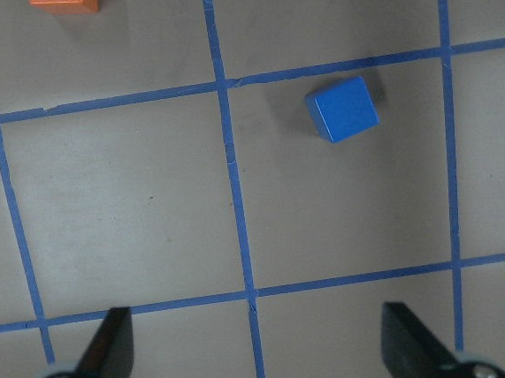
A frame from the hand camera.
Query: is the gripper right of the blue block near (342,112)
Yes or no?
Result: no
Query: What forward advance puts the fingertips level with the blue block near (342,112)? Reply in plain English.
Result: Depth-wise, along the approach, the blue block near (342,112) lies in front of the fingers by 9.5 inches.
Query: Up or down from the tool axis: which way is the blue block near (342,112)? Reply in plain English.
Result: In the gripper's frame, the vertical direction toward the blue block near (342,112) is up.
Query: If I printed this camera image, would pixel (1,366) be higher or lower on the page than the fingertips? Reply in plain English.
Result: Pixel (1,366) is lower in the camera image.
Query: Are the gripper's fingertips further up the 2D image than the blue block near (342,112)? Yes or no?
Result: No.
